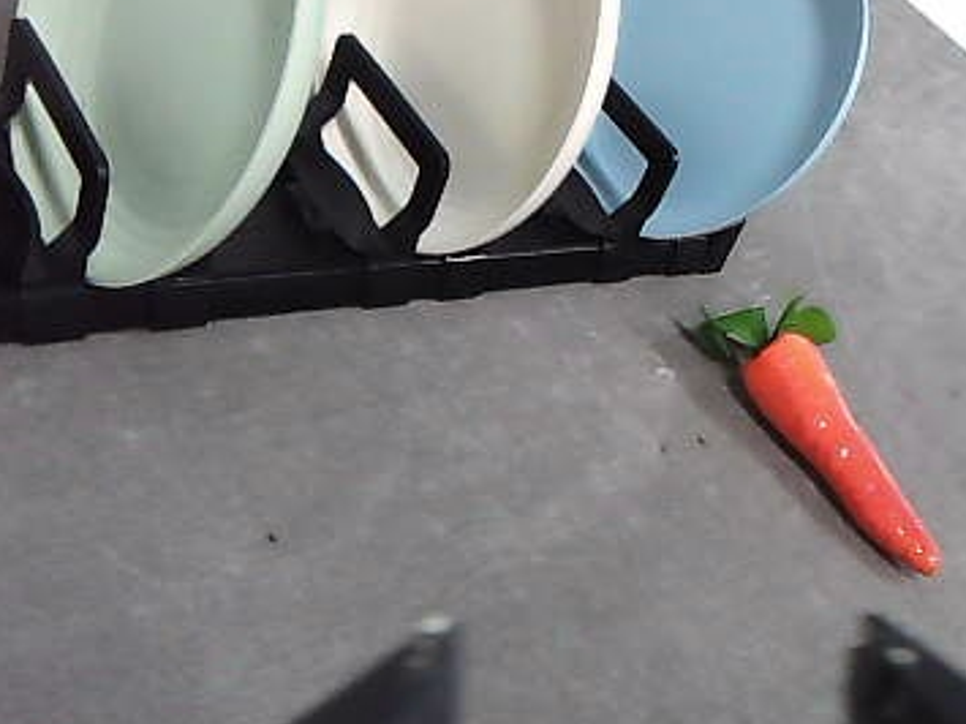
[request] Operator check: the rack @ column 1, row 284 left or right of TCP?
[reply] Left.
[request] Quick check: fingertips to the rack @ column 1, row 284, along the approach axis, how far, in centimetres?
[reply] Approx. 34.0 cm.
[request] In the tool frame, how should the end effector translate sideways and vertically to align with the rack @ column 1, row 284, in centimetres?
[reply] Left by 24.8 cm; down by 4.8 cm.
